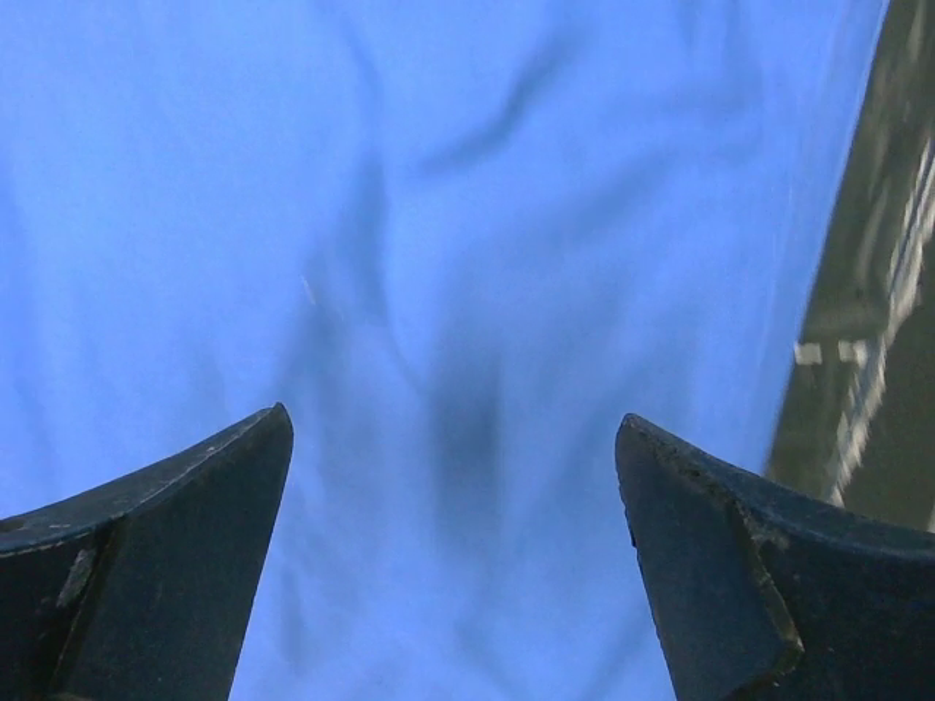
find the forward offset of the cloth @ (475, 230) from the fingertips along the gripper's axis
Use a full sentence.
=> Projected onto the approach axis, the distance from the fingertips to the cloth @ (475, 230) comes to 91 mm.
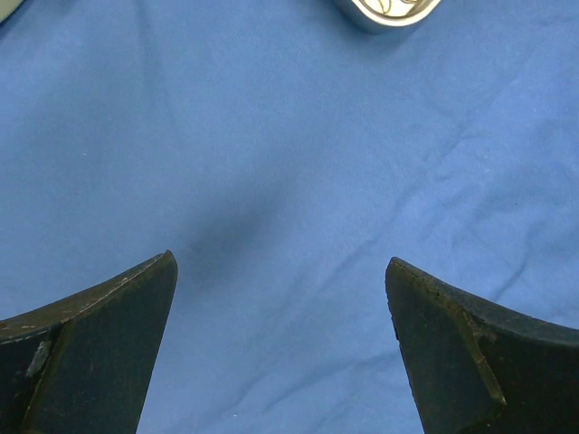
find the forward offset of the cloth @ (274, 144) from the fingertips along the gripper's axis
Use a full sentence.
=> Projected onto the approach axis, the distance from the fingertips to the cloth @ (274, 144) comes to 128 mm.
